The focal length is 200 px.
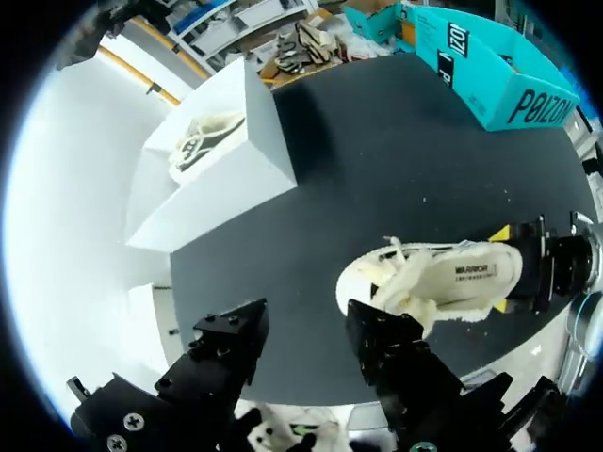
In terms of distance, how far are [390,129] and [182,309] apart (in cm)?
58.3

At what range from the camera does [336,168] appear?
0.31m

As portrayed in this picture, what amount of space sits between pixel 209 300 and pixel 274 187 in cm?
26.2

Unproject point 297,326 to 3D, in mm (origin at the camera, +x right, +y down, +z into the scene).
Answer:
(-20, 144, 286)

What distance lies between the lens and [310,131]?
1.118ft

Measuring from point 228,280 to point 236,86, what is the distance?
432mm

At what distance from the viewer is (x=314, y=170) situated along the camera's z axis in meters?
0.32

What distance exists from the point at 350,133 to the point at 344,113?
0.175 ft

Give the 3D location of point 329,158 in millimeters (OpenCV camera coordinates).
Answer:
(32, -125, 317)

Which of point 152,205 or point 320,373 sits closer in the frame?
point 320,373

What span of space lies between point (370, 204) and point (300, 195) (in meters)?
0.12

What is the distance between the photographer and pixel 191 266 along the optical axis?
1.274ft

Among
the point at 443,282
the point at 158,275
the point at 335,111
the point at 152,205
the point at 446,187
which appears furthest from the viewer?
the point at 158,275

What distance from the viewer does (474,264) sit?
0.19 meters

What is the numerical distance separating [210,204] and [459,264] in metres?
0.38

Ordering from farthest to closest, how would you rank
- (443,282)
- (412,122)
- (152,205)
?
(152,205), (412,122), (443,282)

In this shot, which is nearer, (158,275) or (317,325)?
(317,325)

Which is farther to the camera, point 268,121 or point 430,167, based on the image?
point 268,121

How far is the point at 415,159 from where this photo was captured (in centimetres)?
26.5

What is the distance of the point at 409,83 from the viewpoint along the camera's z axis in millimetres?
286

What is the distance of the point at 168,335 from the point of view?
661 mm

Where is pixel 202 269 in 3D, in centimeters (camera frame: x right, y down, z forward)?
(-23.0, 7.7, 37.4)

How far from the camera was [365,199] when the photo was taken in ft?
0.94
